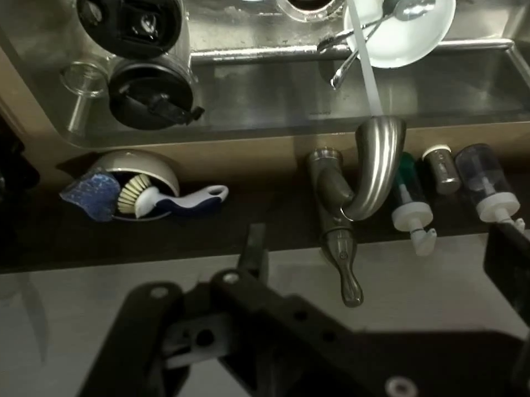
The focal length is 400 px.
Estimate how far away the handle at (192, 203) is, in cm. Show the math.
Physical span ≈ 9.7 cm
Opposite edges: (166, 210), (228, 194)
Apparent span = √((228 − 166)² + (210 − 194)²) = 64 px
Distance = focal length × physical span / apparent span = 400 × 9.7 / 64 = 60.6 cm
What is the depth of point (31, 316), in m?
0.592
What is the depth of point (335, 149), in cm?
63.3
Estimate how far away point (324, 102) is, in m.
0.644
